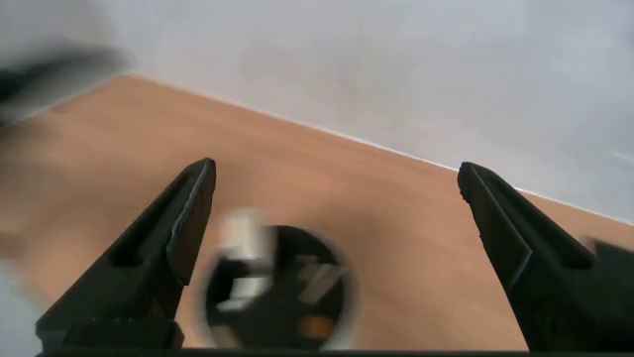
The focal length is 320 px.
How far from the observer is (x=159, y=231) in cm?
8.5

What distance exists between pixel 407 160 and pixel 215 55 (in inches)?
21.56

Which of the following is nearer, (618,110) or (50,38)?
(618,110)

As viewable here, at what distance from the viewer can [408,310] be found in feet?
1.586

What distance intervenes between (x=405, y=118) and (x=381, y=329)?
40.2cm

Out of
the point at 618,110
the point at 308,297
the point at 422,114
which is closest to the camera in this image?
the point at 308,297

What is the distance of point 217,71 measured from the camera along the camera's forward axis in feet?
2.825

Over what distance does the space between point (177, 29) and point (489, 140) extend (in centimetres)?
79.0

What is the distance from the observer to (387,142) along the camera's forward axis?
2.373ft

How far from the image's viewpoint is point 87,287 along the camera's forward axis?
0.222 ft

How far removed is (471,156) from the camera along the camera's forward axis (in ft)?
2.075

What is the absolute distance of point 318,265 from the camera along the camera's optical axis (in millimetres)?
324

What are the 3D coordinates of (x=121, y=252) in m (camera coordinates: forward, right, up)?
(0.078, -0.047, -0.018)

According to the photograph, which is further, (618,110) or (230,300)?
(618,110)

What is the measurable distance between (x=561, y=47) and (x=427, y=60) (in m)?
0.189

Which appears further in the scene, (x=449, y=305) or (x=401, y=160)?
(x=401, y=160)

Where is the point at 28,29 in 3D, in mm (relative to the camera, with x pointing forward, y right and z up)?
(781, -700, 365)

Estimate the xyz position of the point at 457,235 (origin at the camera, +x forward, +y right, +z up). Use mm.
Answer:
(586, 258, -103)

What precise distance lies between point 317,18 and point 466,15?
267 millimetres

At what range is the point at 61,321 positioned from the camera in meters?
0.061

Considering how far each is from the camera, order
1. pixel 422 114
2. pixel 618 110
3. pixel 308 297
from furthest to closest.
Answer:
pixel 422 114 > pixel 618 110 > pixel 308 297

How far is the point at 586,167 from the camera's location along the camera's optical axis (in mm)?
540

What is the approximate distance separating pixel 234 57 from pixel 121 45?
0.447 m
